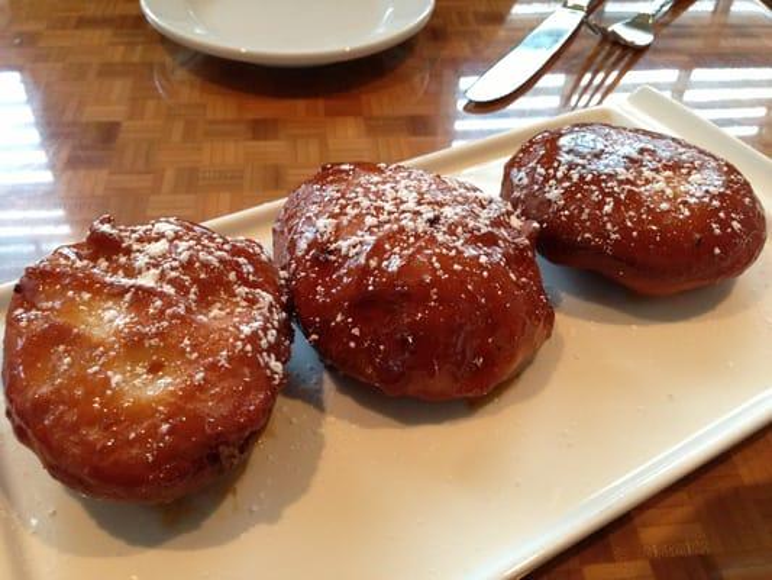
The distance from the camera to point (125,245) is 331 mm.
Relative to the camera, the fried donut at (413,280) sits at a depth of 330 mm.
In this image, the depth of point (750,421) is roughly 342 mm.
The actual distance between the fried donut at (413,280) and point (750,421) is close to 113 mm.
